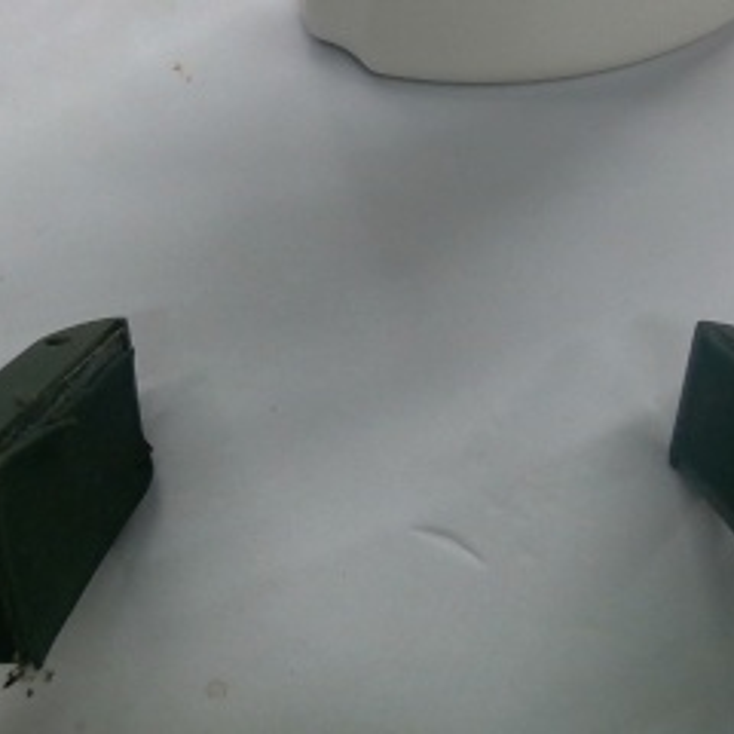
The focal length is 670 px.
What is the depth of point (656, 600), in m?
0.09
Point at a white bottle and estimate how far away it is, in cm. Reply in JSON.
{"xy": [417, 38], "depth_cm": 12.8}
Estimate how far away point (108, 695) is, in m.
0.09
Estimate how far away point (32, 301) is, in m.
0.11
